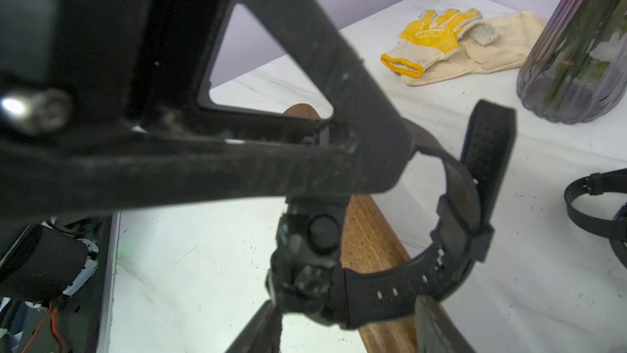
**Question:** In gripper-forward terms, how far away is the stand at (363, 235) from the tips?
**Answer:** 2.9 inches

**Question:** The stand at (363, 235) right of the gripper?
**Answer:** yep

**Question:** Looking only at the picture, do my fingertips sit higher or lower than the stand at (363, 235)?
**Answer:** lower

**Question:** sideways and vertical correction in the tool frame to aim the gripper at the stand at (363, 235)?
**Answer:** 0.5 inches to the right, then 1.1 inches down

